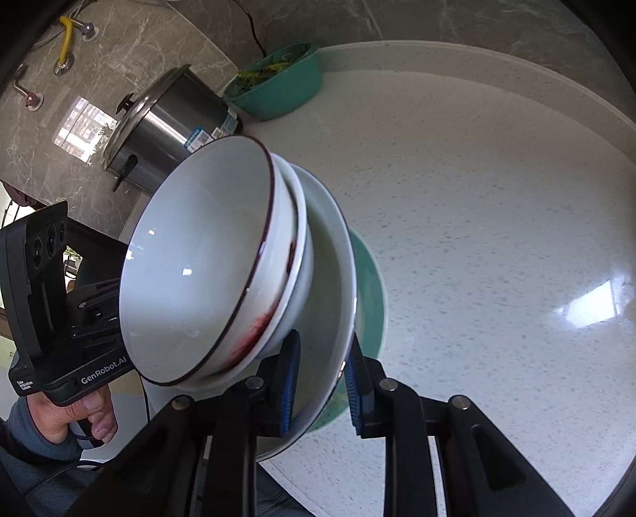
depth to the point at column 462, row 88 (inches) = 9.2
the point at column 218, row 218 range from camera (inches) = 6.0
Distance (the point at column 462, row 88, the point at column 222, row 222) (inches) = 14.7
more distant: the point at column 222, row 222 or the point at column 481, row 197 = point at column 481, row 197
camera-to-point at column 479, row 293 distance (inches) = 6.9
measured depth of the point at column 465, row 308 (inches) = 7.0
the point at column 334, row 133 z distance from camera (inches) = 12.5
